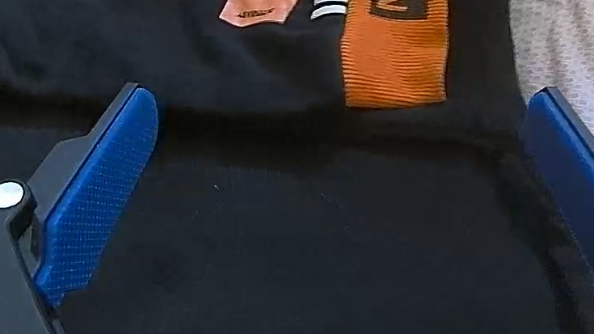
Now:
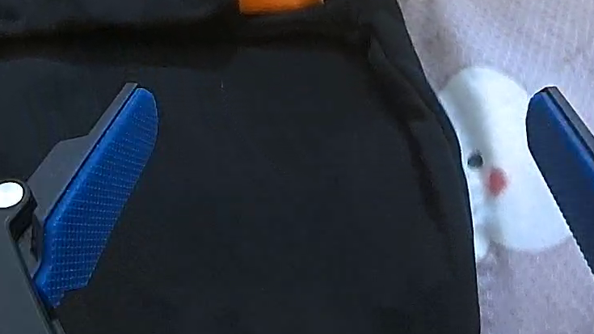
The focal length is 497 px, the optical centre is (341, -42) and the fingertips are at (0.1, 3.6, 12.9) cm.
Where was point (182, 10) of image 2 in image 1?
[268, 98]
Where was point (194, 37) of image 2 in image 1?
[283, 133]
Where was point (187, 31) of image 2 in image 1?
[275, 125]
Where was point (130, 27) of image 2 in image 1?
[200, 112]
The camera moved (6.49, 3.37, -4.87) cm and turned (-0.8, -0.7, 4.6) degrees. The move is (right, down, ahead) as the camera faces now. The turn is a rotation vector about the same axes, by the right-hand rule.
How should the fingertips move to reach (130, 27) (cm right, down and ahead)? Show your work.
In image 1: (200, 112)
Lens distortion: too large to triangulate
Estimated depth ≈ 26.8 cm
Right of the camera ≈ -12.3 cm
Down from the camera ≈ 4.0 cm
Offset = (right, down, depth) − fingertips = (-12.3, 4.0, 26.8) − (0.1, 3.6, 12.9) = (-12.4, 0.4, 13.9) cm
Would closing now pinch that exact spot? no
